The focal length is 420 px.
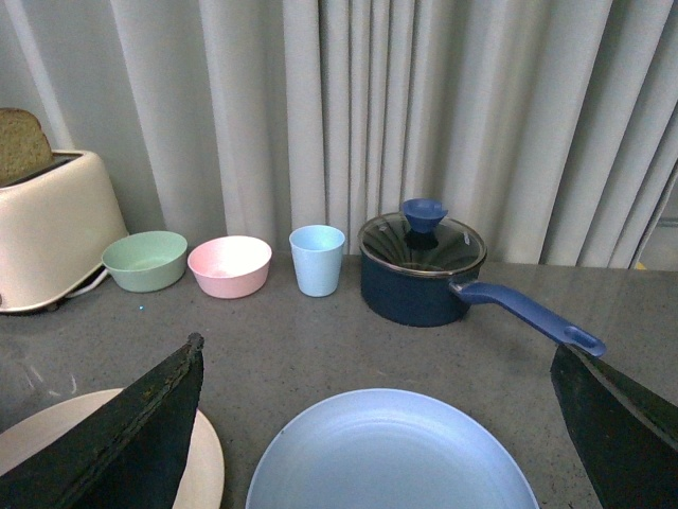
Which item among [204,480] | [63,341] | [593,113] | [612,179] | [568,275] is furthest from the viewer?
[568,275]

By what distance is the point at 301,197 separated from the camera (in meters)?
0.654

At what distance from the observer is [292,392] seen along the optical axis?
17.64 inches

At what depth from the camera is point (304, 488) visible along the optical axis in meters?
0.348

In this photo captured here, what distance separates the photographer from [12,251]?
0.506 metres

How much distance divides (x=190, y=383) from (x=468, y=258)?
1.597 ft

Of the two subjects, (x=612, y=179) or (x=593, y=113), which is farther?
(x=612, y=179)

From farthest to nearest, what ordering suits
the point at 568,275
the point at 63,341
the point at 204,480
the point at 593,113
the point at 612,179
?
1. the point at 568,275
2. the point at 612,179
3. the point at 593,113
4. the point at 63,341
5. the point at 204,480

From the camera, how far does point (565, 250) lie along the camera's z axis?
2.214 feet

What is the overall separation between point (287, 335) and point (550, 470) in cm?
31.1

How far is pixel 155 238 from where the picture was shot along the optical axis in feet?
2.229

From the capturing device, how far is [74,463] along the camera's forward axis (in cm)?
6.2

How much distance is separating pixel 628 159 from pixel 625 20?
177 millimetres

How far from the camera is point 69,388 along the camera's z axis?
0.449 metres

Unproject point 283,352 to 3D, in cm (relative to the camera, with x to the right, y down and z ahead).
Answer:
(-6.7, 11.1, 50.3)

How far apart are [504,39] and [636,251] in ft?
1.316

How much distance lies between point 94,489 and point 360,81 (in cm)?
55.6

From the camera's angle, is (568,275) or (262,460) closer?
(262,460)

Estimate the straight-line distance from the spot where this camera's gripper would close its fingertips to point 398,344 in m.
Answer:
0.430

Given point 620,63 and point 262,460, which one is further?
point 620,63

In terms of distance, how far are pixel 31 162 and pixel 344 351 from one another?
488mm

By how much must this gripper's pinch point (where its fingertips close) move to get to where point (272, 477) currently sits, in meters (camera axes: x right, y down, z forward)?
(-0.062, 0.154, 0.240)

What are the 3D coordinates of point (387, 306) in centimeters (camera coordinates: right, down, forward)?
(6.2, 6.1, 54.9)

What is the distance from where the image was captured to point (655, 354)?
1.666 feet

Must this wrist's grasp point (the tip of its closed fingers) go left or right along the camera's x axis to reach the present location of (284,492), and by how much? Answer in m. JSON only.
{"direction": "left", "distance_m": 0.052}

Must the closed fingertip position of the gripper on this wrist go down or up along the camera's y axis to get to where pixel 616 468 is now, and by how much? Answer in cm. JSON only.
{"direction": "down", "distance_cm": 1.7}

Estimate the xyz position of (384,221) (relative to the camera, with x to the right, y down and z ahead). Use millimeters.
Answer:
(64, -55, 606)
